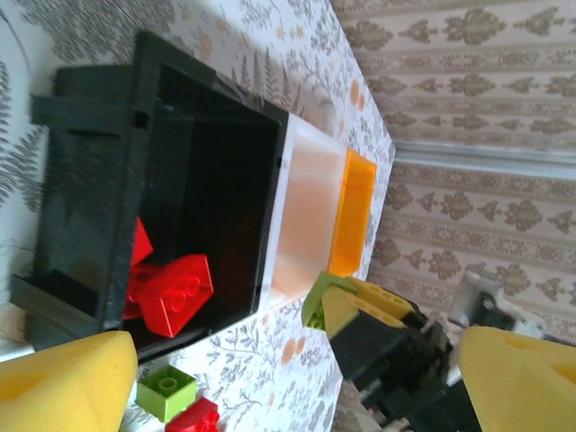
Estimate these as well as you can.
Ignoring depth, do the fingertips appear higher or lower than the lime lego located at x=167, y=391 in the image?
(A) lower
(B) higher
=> B
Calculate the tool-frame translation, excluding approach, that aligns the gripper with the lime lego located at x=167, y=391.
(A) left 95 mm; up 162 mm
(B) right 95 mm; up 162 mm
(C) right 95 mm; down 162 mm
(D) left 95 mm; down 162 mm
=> D
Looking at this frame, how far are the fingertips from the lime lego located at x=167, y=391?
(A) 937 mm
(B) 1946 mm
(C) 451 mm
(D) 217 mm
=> D
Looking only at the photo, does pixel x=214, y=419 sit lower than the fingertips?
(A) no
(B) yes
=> B
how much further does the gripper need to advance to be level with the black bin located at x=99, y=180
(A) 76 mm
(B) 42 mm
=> A
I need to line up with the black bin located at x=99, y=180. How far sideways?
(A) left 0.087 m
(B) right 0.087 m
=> A
